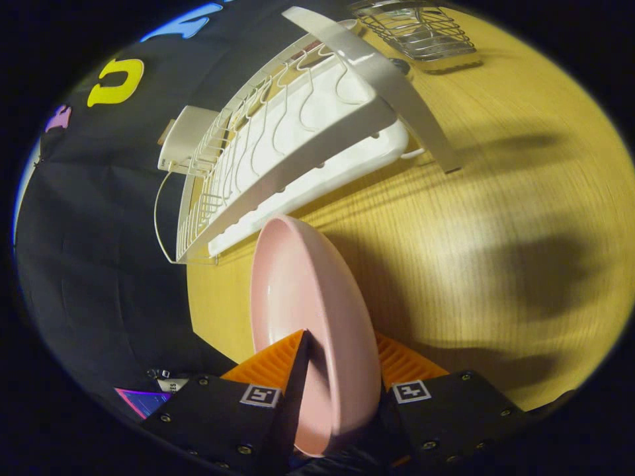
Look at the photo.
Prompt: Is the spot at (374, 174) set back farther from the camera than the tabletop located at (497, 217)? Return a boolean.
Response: true

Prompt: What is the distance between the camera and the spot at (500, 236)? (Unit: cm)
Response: ~8.8 centimeters

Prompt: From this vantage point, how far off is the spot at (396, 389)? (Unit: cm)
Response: ~6.0 centimeters

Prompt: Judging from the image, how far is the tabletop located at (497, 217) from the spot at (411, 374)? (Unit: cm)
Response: ~10.6 centimeters

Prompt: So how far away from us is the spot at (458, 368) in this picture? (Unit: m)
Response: ~0.086 meters

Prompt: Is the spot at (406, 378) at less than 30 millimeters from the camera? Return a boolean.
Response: false

